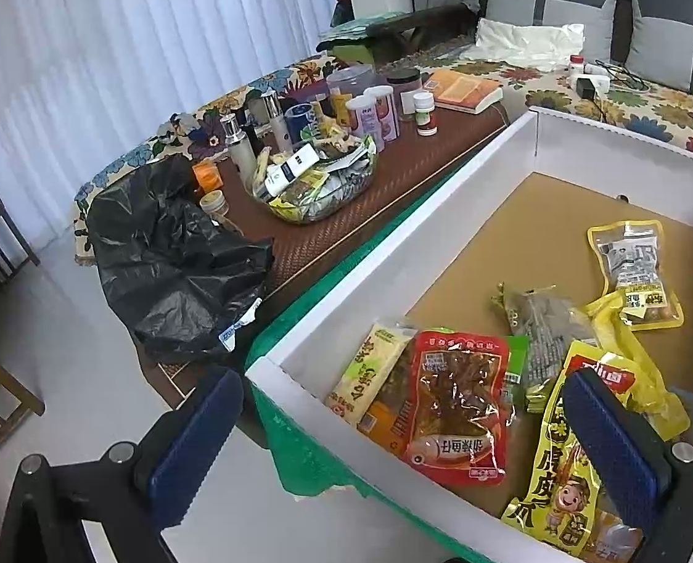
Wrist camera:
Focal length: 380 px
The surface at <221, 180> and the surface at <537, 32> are 120.5 cm apart.
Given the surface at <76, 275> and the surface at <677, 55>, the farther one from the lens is the surface at <76, 275>.
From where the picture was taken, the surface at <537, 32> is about 104.1 cm away.
